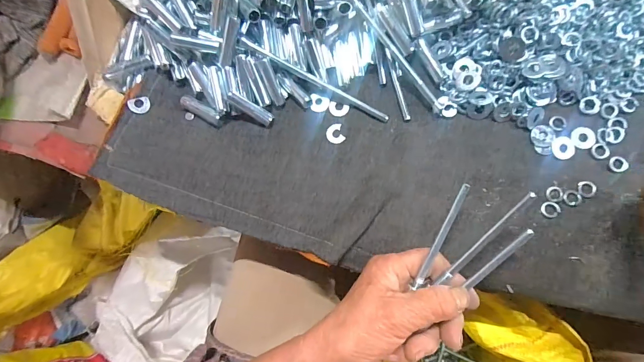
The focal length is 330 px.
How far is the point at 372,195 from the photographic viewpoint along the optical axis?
273mm

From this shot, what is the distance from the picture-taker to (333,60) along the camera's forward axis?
30.1 cm

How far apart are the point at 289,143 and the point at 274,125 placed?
0.023 metres

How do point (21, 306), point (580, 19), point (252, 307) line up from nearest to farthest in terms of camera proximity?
1. point (580, 19)
2. point (252, 307)
3. point (21, 306)

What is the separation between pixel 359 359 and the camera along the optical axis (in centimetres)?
21.9

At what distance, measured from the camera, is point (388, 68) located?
29.7 centimetres

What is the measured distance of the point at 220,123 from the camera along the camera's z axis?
1.010 feet

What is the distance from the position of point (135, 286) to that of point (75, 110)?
45.0 cm

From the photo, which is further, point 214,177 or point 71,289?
point 71,289

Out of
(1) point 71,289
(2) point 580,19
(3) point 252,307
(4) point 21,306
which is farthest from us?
(1) point 71,289

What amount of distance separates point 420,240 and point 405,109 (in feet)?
0.381

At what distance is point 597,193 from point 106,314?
31.69 inches

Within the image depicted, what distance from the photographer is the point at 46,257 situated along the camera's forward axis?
69.0 centimetres

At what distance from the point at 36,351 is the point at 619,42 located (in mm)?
967

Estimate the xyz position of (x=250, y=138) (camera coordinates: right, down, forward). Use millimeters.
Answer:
(-67, -40, 306)

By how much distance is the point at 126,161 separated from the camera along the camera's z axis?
0.302 metres

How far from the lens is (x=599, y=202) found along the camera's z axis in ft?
0.872

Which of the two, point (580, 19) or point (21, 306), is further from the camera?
point (21, 306)

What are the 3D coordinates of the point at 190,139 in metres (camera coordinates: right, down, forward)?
(-0.125, -0.040, 0.312)

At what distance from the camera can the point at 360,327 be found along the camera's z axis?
22.2cm

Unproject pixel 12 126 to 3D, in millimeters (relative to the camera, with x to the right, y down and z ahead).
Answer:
(-339, -60, 360)

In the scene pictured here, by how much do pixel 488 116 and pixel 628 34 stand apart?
11.9 centimetres
